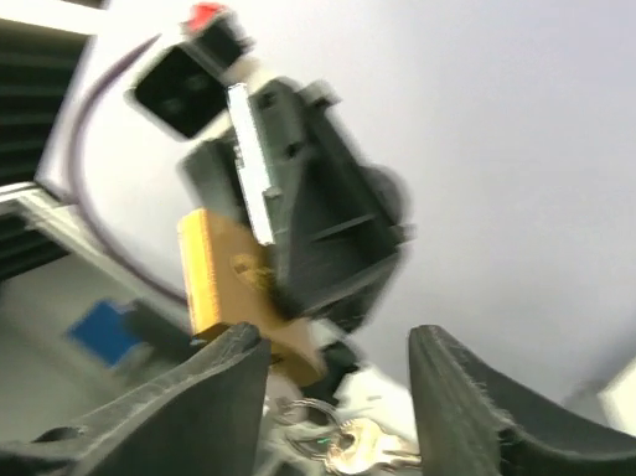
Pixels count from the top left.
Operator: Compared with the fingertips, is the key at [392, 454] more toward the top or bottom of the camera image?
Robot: Bottom
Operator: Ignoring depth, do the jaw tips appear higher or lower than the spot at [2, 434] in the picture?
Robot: Higher
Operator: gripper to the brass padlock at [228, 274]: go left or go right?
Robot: Left
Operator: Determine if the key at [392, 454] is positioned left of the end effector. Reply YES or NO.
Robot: NO
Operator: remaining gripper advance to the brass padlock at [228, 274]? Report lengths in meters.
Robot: 0.021 m
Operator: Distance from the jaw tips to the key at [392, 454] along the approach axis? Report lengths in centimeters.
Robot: 12.3 cm
